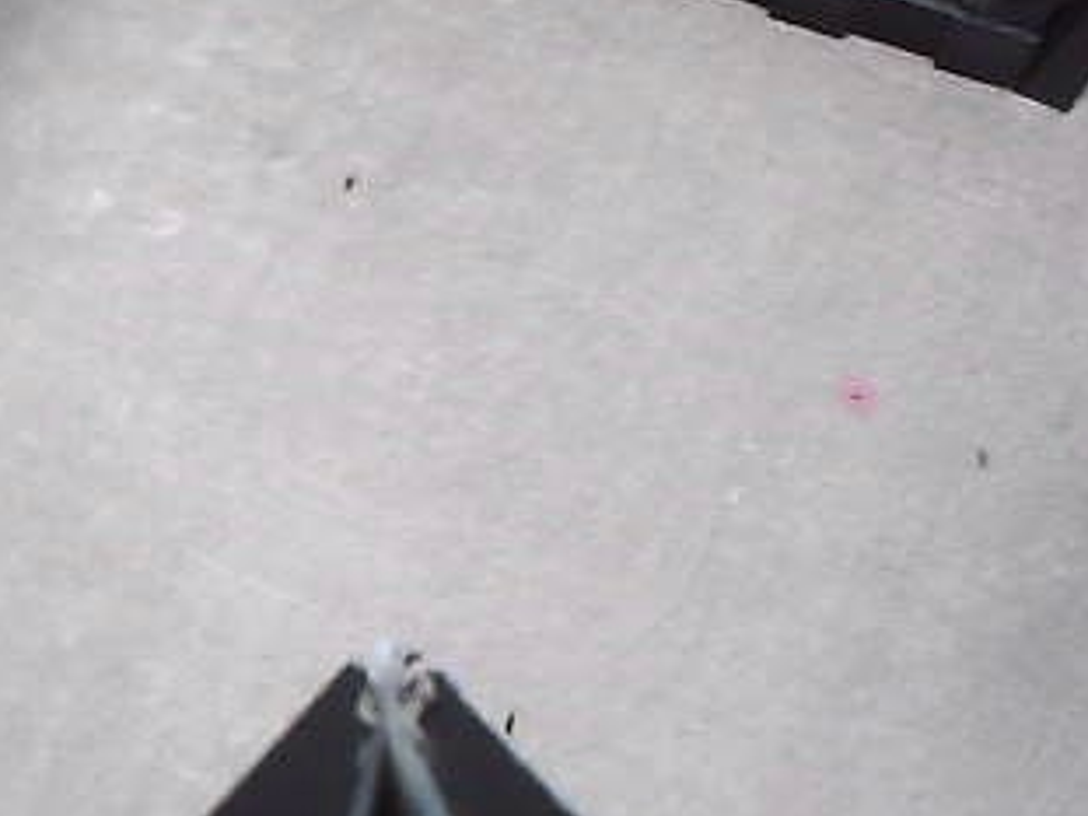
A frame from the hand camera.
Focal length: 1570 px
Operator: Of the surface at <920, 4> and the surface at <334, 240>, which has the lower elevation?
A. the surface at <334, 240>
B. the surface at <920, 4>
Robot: A
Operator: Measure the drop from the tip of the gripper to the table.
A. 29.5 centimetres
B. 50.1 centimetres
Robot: A
